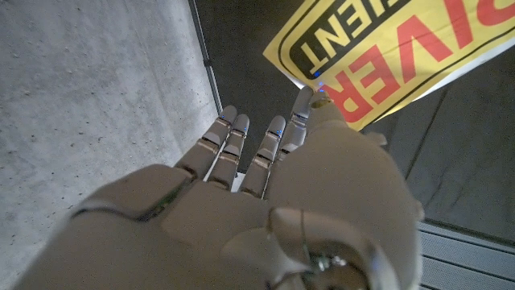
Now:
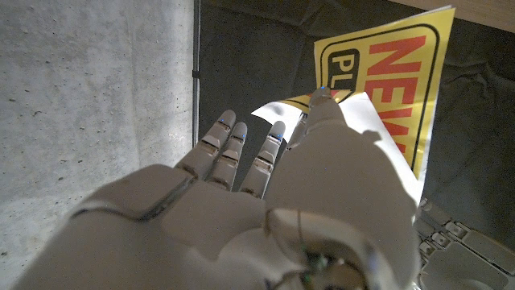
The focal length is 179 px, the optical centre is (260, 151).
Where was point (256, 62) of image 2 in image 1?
[261, 24]
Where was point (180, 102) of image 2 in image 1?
[201, 96]
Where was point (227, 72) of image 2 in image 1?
[235, 47]
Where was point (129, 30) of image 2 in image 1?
[140, 41]
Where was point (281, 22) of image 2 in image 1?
out of view
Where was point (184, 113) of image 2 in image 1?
[207, 105]
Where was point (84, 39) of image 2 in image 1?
[111, 63]
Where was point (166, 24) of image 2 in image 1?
[168, 23]
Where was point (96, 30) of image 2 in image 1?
[116, 51]
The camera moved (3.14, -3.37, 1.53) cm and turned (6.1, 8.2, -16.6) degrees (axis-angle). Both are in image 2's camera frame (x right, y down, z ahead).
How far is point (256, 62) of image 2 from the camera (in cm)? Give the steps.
Match in image 1: (261, 24)
Lens distortion: small, but non-square pixels can throw off triangulation
Depth ≈ 58.5 cm
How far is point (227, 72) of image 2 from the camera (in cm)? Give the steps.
Match in image 1: (235, 47)
Lens distortion: small, but non-square pixels can throw off triangulation
Depth ≈ 64.0 cm
